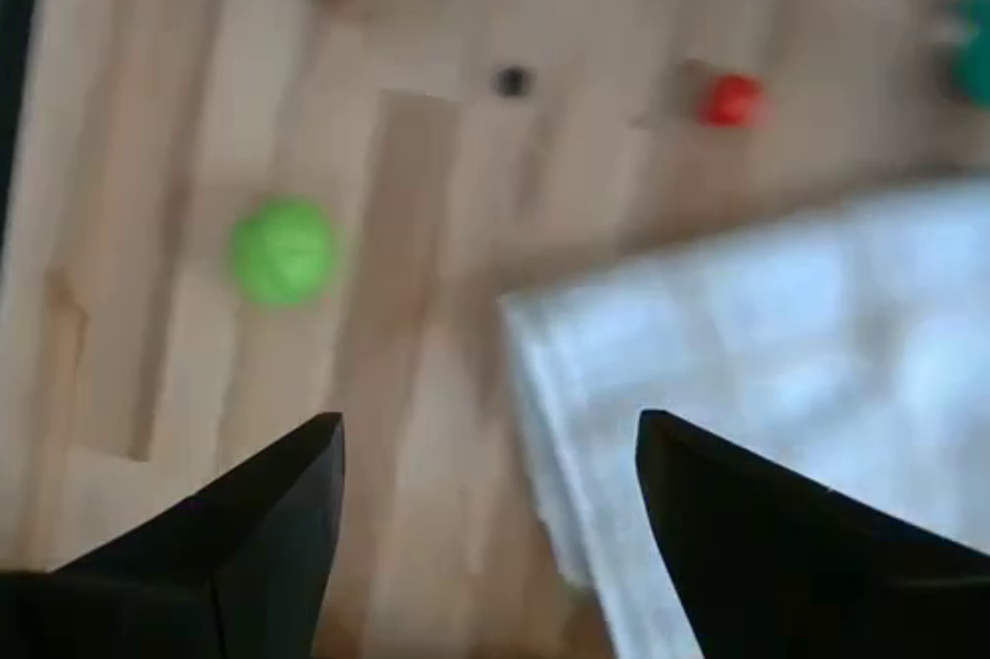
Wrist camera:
What's the minimum gripper opening that fits around the green ball? Round it. Answer: 5 centimetres
Please report the distance between the lens and the green ball. Round it. Answer: 29 centimetres
